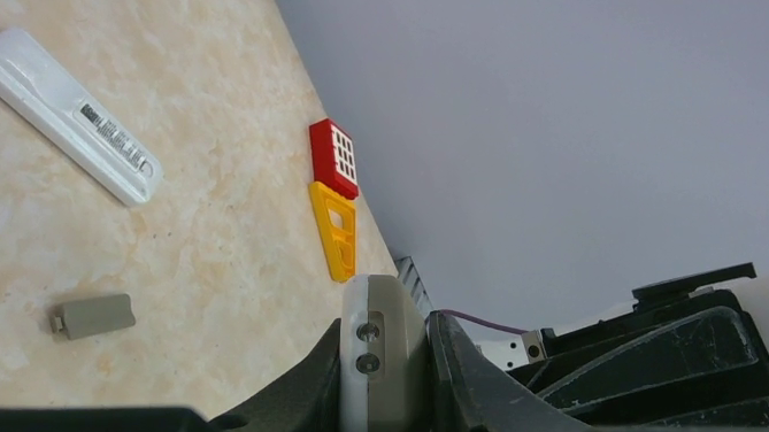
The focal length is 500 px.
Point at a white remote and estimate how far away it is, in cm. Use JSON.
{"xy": [10, 63], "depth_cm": 30.5}
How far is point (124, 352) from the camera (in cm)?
34.5
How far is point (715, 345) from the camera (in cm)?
17.4
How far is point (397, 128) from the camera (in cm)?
80.2
